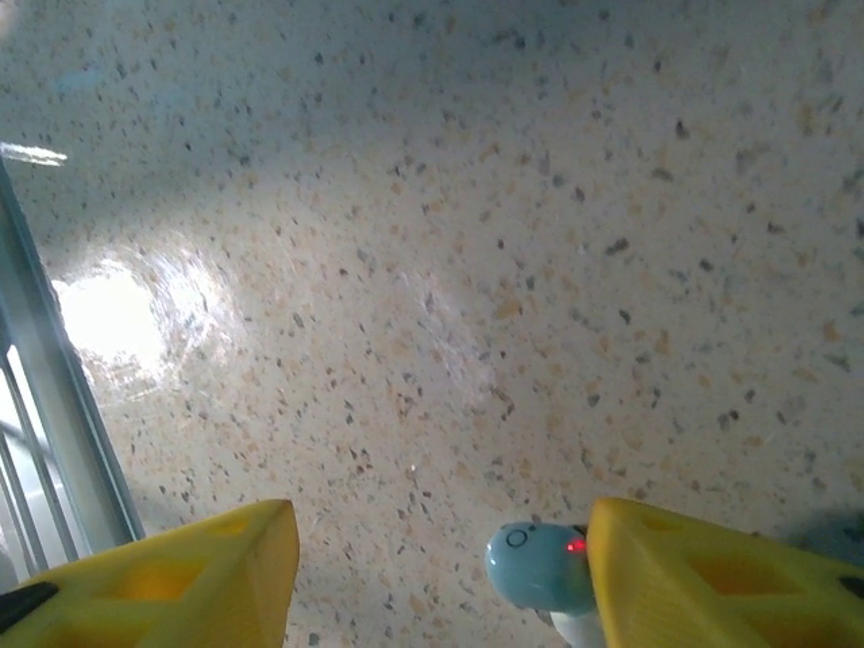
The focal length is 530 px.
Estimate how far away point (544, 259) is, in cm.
10.4
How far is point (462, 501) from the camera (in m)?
0.119
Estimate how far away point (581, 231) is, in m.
0.100
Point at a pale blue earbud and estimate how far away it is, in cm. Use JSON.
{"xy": [537, 563], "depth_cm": 9.9}
